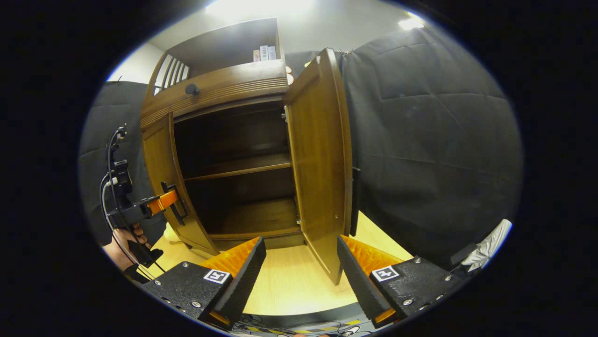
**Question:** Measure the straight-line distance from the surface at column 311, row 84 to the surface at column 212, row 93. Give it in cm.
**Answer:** That's roughly 32.1 cm.

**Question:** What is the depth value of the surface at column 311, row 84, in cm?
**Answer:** Maybe 17.8 cm.

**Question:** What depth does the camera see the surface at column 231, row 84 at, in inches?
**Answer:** Somewhere near 12.6 in.

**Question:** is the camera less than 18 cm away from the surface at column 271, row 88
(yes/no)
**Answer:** No.

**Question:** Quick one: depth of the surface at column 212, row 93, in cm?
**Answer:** 31.5 cm or so.

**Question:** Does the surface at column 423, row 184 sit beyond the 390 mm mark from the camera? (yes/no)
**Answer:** Yes.

